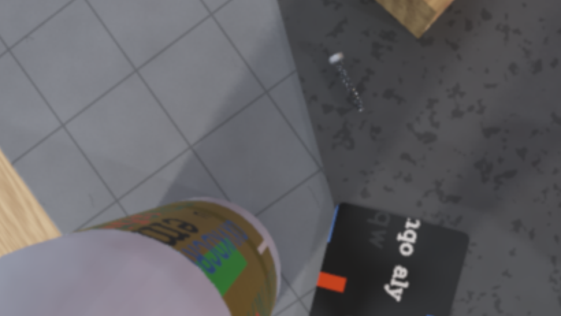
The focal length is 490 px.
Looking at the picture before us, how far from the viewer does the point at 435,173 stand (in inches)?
7.45

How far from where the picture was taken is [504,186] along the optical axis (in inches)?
7.34

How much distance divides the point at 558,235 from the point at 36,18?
226 millimetres

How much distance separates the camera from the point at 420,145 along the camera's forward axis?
0.622 feet

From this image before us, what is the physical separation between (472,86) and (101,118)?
14.9 centimetres

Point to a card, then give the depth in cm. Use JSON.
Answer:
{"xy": [378, 315], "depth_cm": 19.1}

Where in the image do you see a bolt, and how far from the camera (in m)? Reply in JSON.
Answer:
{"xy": [346, 80], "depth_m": 0.189}

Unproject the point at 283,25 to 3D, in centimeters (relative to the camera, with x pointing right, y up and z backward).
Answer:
(0.2, 5.2, -19.5)

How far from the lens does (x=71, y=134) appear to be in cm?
20.5

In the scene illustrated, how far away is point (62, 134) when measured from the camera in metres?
0.206

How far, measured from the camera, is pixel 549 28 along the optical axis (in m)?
0.185

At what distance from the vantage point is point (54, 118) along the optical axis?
0.676 feet

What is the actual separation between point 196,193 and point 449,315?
0.112 metres

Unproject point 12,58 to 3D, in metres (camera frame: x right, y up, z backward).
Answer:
(-0.109, 0.041, -0.208)

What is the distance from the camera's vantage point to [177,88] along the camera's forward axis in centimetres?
20.1
